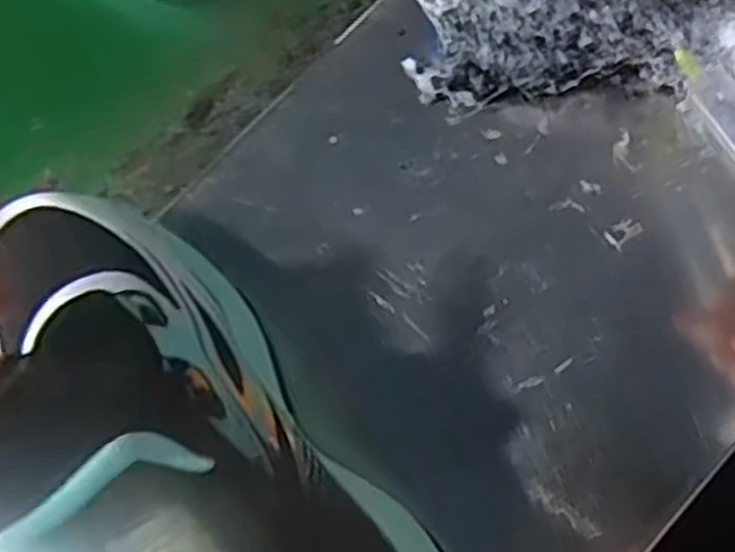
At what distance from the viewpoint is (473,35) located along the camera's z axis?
12.27 inches

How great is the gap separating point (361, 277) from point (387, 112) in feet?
0.234

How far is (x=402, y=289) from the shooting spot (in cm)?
31.4

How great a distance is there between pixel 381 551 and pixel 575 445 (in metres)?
0.085

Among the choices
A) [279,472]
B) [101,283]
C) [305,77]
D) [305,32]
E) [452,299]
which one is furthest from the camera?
[305,32]

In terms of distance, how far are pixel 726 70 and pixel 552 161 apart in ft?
0.250

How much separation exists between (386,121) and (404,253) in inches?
2.28

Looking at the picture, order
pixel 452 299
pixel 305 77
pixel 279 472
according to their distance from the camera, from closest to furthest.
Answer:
pixel 279 472
pixel 452 299
pixel 305 77

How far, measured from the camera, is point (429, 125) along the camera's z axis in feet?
1.086

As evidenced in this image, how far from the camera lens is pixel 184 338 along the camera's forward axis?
25.4 cm

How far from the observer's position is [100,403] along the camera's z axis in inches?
8.40

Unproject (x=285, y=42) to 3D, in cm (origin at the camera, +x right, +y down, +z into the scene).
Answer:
(-3.4, -10.8, 38.9)

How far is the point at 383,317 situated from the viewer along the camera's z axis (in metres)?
0.314

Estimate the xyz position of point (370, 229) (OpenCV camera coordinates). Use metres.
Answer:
(0.003, -0.018, 0.325)

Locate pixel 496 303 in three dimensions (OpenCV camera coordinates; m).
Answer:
(0.052, 0.011, 0.303)

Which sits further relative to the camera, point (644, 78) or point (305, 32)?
point (305, 32)

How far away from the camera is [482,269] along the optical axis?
1.011 feet

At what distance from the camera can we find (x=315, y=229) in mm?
330

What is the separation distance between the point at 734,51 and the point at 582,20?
0.058 metres

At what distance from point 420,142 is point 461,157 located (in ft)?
0.061

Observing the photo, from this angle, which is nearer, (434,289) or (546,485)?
(546,485)

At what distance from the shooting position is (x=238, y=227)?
33.7 cm
